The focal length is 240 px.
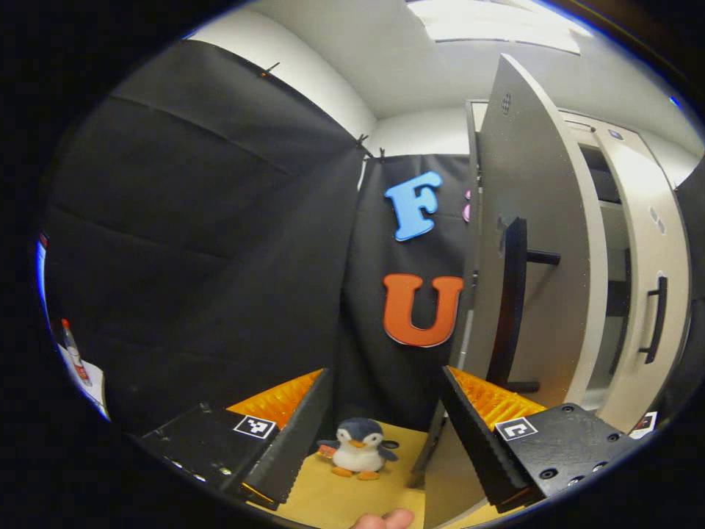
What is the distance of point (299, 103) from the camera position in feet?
2.314

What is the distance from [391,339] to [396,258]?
0.399 metres

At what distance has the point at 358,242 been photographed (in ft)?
3.563

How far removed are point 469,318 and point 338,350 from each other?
2.536 ft

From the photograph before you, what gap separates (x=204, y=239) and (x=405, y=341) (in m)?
0.823

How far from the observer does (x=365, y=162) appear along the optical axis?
50.44 inches

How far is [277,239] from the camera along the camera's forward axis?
2.454 feet

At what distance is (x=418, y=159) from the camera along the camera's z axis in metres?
1.139

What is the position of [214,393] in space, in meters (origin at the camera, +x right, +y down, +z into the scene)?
(-0.431, 0.417, 0.502)

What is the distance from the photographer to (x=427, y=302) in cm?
91.0

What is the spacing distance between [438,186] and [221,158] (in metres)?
0.947

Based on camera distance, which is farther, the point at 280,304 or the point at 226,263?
the point at 280,304

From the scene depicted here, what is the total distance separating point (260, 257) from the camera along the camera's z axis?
691 mm

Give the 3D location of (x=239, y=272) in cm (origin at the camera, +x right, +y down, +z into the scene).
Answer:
(-33.2, 2.4, 62.8)

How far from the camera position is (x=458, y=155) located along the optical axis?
1.027 meters

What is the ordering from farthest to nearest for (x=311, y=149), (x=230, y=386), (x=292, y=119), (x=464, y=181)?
1. (x=464, y=181)
2. (x=311, y=149)
3. (x=292, y=119)
4. (x=230, y=386)

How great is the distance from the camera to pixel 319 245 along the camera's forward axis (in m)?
0.918

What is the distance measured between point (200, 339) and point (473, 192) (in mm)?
740

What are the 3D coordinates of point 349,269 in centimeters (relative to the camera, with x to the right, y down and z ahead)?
(-1.2, 2.4, 104.9)

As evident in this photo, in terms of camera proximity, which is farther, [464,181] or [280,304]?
[464,181]

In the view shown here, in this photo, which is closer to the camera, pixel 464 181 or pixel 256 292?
pixel 256 292

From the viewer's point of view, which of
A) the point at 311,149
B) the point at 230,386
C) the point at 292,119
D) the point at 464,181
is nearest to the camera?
the point at 230,386

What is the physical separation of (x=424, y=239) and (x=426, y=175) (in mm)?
395
